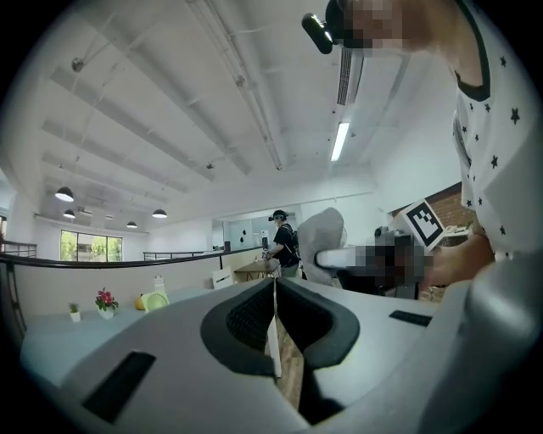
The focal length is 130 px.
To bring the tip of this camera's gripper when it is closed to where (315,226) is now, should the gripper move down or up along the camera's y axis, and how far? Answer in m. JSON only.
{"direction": "up", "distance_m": 0.036}

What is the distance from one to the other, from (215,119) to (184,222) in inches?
165.22

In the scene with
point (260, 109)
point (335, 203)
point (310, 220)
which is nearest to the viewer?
point (310, 220)

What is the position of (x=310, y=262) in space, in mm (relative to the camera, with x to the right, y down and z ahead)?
(54, 68, 175)

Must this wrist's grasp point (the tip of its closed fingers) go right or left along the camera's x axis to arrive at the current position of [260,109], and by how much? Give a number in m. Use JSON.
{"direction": "left", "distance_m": 0.213}

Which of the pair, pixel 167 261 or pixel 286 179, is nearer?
pixel 167 261

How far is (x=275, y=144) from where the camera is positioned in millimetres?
2855

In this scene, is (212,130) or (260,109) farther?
(212,130)

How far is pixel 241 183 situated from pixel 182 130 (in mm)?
2518

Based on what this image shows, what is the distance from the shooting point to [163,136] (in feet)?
7.40

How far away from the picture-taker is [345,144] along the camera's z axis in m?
2.94

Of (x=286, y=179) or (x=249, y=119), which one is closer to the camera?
(x=249, y=119)

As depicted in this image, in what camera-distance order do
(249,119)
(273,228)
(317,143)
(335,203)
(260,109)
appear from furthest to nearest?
(273,228) → (335,203) → (317,143) → (249,119) → (260,109)

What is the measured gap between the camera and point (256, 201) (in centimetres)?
424.4

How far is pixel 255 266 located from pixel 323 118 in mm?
3243

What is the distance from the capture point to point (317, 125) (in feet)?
8.03

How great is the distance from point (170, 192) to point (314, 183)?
5540 mm

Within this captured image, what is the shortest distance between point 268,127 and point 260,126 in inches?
7.27

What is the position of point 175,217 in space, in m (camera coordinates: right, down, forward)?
(-4.224, 0.088, 4.779)

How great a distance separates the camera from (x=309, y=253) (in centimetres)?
17.9

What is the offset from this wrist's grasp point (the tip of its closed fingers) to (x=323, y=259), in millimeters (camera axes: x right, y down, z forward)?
(61, 7, 52)

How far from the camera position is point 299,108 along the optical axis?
2.06 m

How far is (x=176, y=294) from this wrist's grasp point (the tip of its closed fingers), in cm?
110.3

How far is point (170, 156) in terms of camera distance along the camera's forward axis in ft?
9.05

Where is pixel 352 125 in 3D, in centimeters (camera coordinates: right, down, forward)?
(183.3, -206.1, 229.9)

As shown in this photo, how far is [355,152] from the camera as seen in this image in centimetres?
318.4

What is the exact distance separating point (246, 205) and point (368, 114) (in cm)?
420.4
